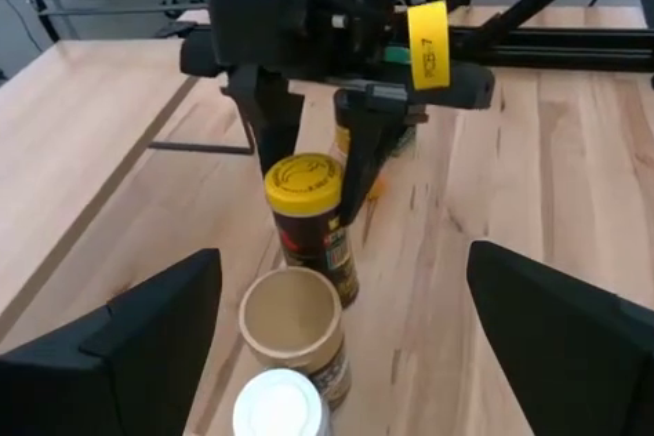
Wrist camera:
* **Wrist camera up/down from the tool axis toward the white lid at (279, 407):** Down.
* **gripper advance to level with the white lid at (279, 407):** 7.3cm.
* **TCP lateral offset to the white lid at (279, 407):** Left: 2.2cm.
